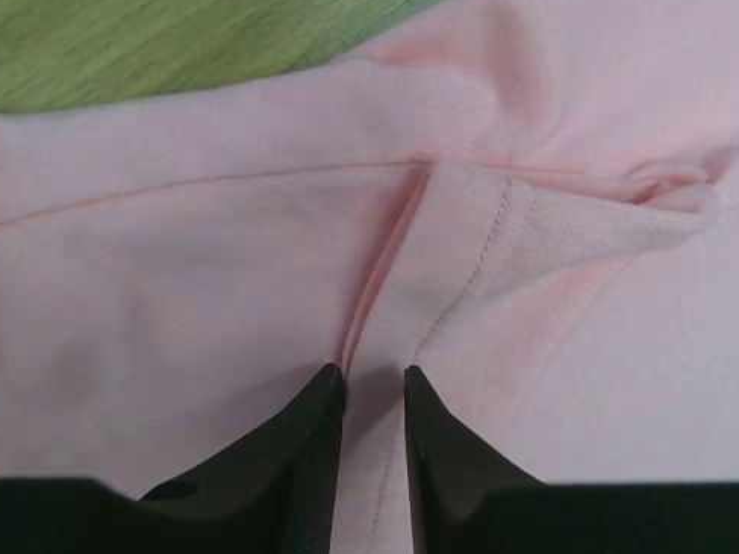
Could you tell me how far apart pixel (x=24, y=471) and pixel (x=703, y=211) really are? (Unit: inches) 7.1 in
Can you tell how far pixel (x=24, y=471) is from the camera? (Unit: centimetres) 13.8 cm
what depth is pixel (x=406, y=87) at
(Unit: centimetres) 13.8 cm
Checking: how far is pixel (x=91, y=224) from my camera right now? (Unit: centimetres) 13.0 cm
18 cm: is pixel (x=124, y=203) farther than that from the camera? no
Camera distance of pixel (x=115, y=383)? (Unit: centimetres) 14.0 cm
